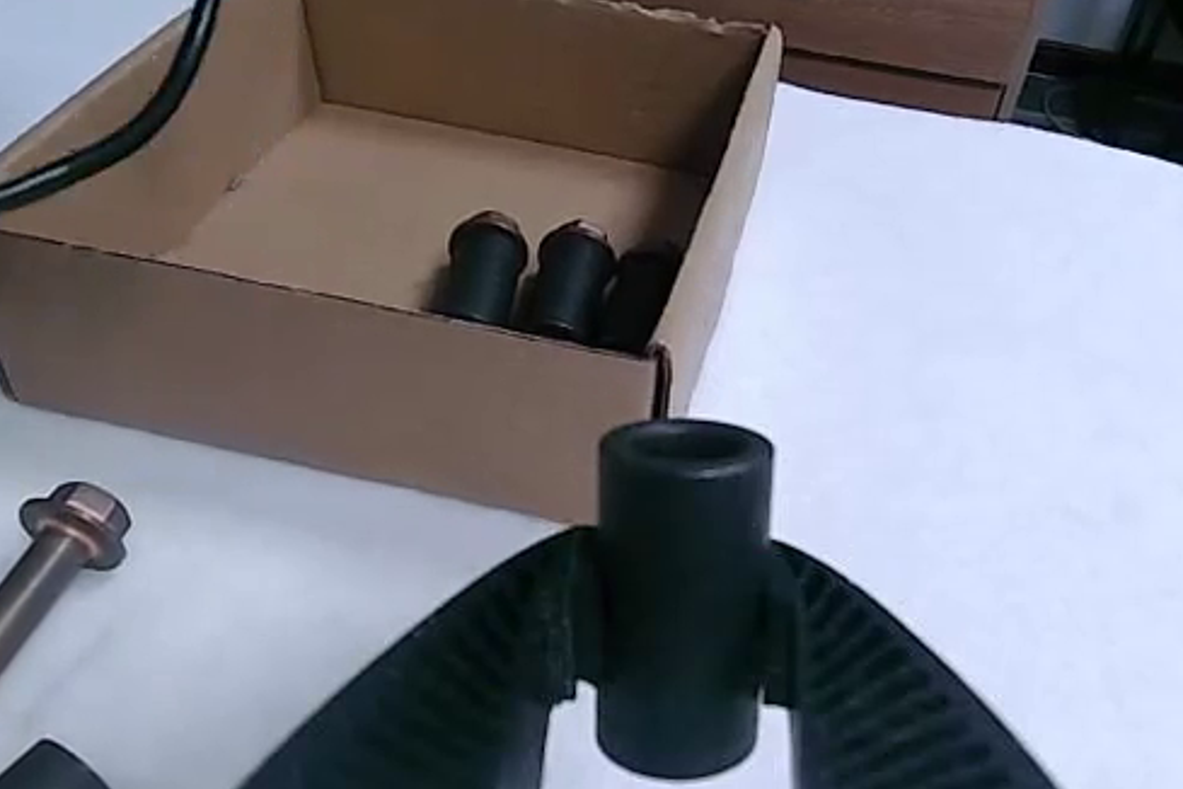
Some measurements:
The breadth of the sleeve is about 20 mm.
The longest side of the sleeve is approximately 42 mm.
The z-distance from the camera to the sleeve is 119 mm.
